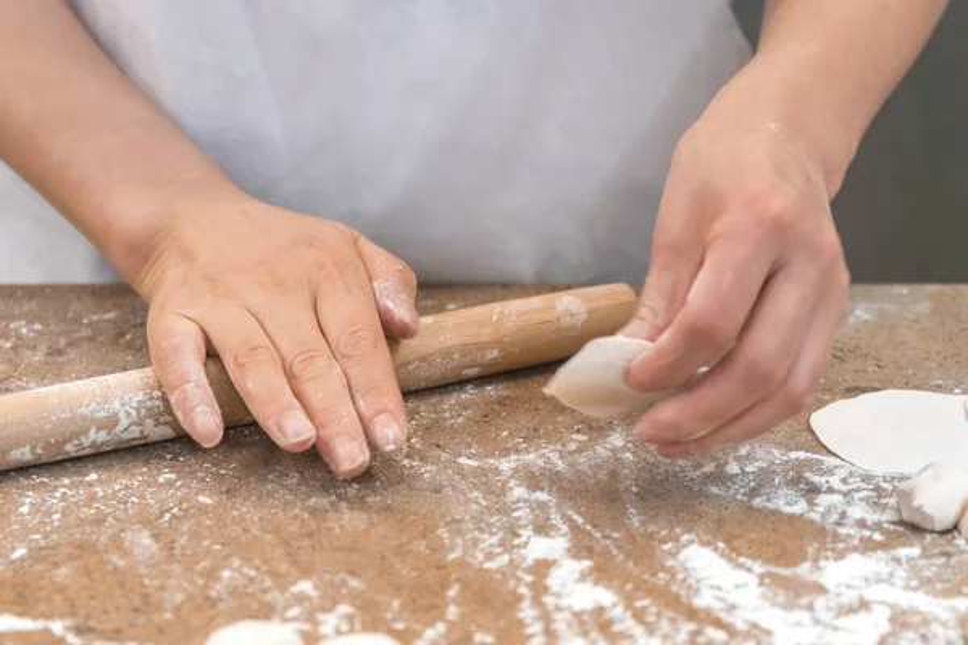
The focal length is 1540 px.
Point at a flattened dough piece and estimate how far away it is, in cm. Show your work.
Location: (604, 379)
Edge pixels: (546, 386), (676, 389)
Size in pixels = √((676 - 546)² + (389 - 386)²) = 130 px
Real size ≈ 6.0 cm
Depth = focal length × real size / size in pixels = 1540 × 6.0 / 130 = 71.1 cm
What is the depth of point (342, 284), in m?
0.804
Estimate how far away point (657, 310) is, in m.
0.697
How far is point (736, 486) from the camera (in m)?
0.737
